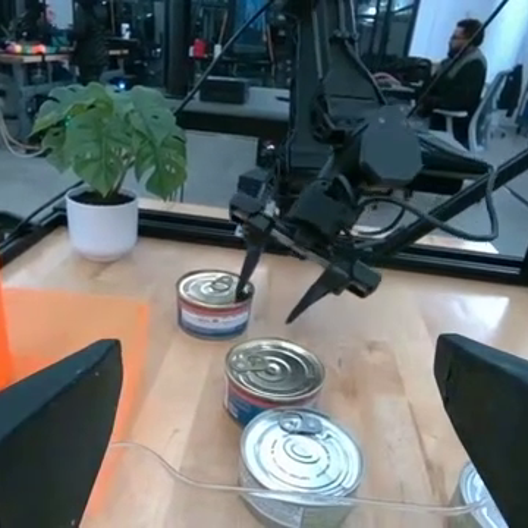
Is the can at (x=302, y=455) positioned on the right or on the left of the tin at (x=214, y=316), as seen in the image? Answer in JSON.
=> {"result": "right"}
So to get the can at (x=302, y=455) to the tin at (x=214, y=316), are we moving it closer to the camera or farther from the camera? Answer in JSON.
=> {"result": "farther"}
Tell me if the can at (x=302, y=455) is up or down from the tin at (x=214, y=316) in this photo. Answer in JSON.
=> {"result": "down"}
